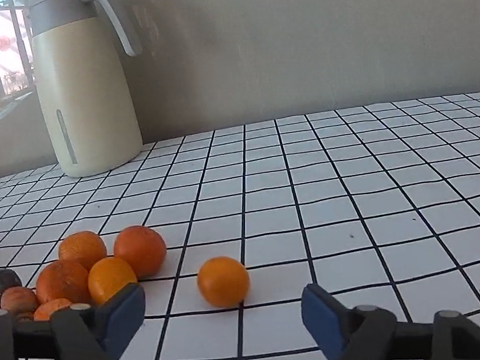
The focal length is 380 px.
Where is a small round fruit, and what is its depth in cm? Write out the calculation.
Position in the image: (223, 279)
Edge pixels: (197, 282), (249, 282)
Size in pixels = 249 - 197 = 52 px
Actual size: about 3.1 cm
Distance from the camera = focal length * actual size / size in pixels = 380 * 3.1 / 52 = 22.7 cm
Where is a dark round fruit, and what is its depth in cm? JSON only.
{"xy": [3, 279], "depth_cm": 24.9}
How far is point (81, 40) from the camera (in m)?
0.446
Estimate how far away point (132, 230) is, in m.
0.269
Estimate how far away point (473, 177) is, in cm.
29.5
